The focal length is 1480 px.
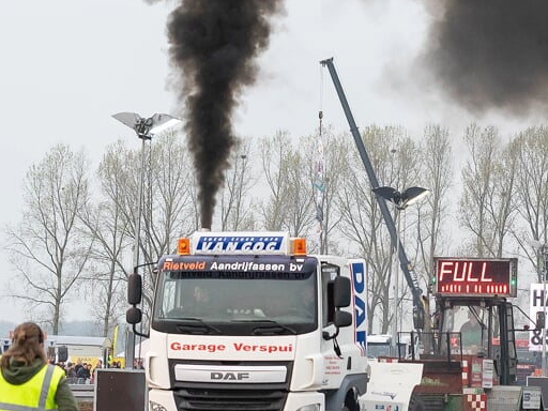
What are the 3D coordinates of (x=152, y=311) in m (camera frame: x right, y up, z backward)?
(-1.65, -1.46, -20.31)

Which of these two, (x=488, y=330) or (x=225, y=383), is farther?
(x=488, y=330)

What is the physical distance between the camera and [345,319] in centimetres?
2015

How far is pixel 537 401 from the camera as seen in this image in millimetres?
27489

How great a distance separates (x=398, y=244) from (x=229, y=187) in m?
37.0

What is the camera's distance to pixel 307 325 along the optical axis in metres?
19.7

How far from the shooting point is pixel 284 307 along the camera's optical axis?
19722 millimetres

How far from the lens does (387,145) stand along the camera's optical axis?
74.9 meters

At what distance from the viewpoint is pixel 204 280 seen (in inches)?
786

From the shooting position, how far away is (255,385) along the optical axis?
19.6 meters

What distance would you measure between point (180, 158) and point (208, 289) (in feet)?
189

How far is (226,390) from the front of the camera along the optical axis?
19.7 m

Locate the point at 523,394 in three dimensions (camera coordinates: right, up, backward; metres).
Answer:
(4.53, -3.42, -26.46)

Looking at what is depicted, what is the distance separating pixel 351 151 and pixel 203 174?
4971cm

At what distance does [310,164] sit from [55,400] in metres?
65.2

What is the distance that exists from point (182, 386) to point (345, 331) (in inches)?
106

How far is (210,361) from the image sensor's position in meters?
19.7

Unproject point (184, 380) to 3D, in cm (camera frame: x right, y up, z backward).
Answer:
(-119, -233, -1978)

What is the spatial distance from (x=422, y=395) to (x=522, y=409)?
3370 millimetres
